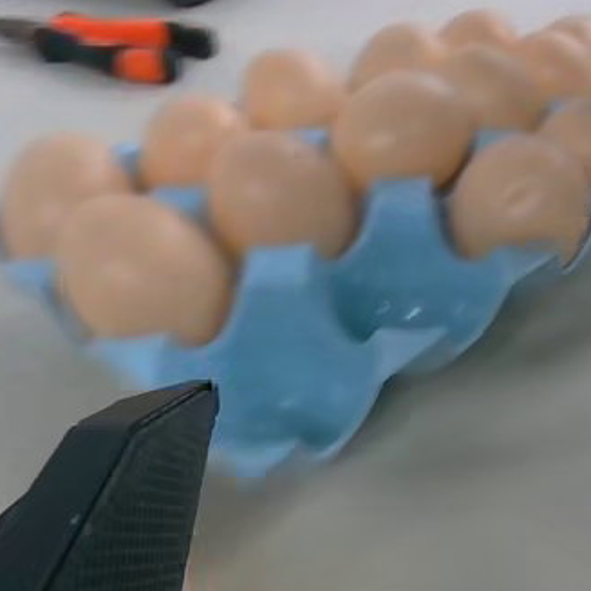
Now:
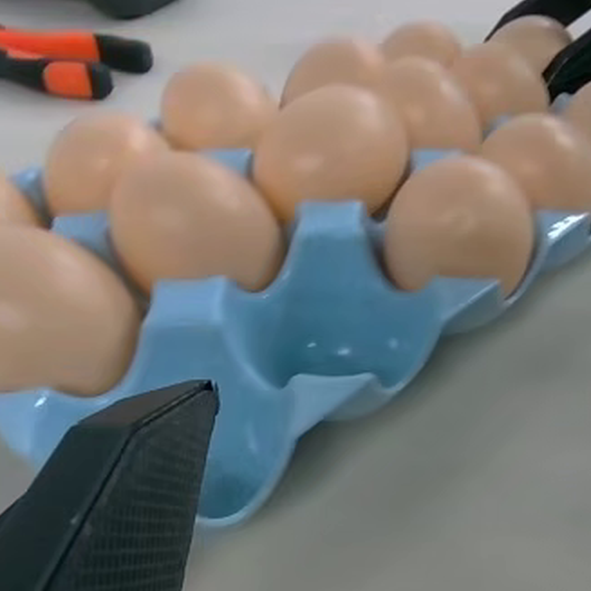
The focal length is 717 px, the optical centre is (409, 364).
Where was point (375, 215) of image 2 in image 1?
[442, 190]
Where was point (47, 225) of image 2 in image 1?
[147, 195]
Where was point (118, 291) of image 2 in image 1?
[214, 256]
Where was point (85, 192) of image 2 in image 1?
[179, 167]
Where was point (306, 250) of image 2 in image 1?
[380, 220]
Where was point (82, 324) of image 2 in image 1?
[185, 283]
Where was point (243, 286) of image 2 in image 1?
[324, 252]
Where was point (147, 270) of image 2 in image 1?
[240, 237]
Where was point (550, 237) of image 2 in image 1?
out of view
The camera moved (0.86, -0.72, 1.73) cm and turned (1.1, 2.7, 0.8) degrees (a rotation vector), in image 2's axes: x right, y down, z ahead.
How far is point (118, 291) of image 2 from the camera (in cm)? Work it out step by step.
Same point in image 1: (214, 256)
Lens distortion: small
With the camera's turn undone = (214, 256) rotated by (-1.1, -2.7, -0.8) degrees = (176, 272)
Parallax in x = 176 - 118 = 58 px
Pixels from centre = 176 - 409 = -233 px
Depth = (focal length * move right - pixels from centre * move ahead) / parallax = (717 * 0.86 - (-233) * 1.73) / 58 = (616.62 - (-403.09)) / 58 = 1019.71 / 58 = 17.6 cm
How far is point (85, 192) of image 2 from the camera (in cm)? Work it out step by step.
Same point in image 1: (179, 167)
Lens distortion: small
With the camera's turn undone = (179, 167) rotated by (-1.1, -2.7, -0.8) degrees = (140, 182)
Parallax in x = 140 - 85 = 55 px
Pixels from centre = 140 - 409 = -269 px
Depth = (focal length * move right - pixels from centre * move ahead) / parallax = (717 * 0.86 - (-269) * 1.73) / 55 = (616.62 - (-465.37)) / 55 = 1081.99 / 55 = 19.7 cm
